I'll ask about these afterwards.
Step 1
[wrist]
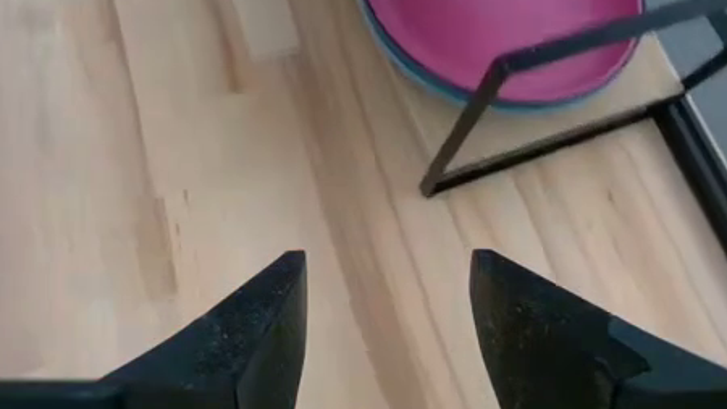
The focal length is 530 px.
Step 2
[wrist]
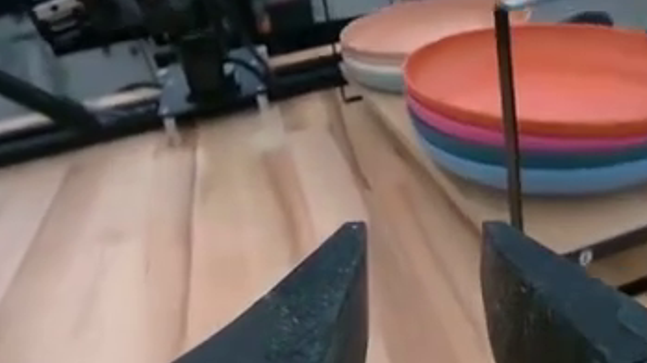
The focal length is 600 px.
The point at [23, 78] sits 675 mm from the camera.
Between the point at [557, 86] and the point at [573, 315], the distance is 380 mm.
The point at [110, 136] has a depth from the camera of 705 mm.
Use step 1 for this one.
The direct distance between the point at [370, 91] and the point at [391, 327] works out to 181 mm.
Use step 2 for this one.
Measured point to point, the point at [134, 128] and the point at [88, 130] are 50 mm apart.
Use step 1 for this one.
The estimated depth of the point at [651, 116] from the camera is 431 mm.
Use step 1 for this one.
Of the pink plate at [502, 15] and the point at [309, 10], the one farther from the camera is the point at [309, 10].
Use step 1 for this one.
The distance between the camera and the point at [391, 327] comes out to 366 mm.
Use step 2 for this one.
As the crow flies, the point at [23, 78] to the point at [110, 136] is 107 mm.
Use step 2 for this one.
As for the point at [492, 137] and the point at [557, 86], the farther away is the point at [557, 86].
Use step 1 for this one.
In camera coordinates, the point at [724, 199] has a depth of 400 mm.
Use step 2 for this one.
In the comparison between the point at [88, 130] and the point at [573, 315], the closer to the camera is the point at [573, 315].
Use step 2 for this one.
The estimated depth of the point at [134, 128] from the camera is 707 mm.
